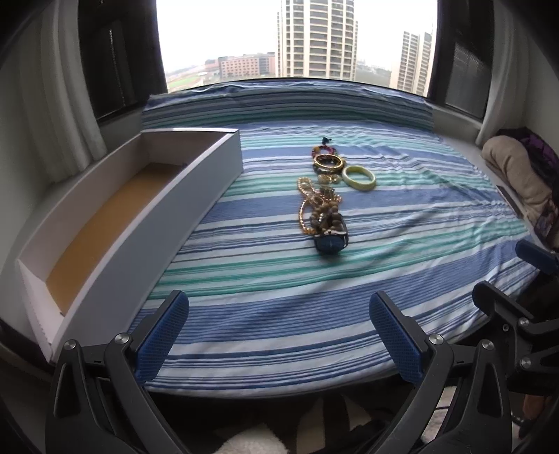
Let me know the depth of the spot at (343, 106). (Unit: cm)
Around 66.8 centimetres.
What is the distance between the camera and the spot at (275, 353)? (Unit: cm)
Roughly 21.9 centimetres from the viewpoint.
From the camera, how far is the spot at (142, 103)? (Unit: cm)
Depth: 66.1 centimetres.
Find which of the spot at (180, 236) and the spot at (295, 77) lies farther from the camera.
The spot at (295, 77), by depth.
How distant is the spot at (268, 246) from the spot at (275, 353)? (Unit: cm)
Estimated: 15.7 centimetres.
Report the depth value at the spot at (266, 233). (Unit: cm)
Roughly 33.9 centimetres.
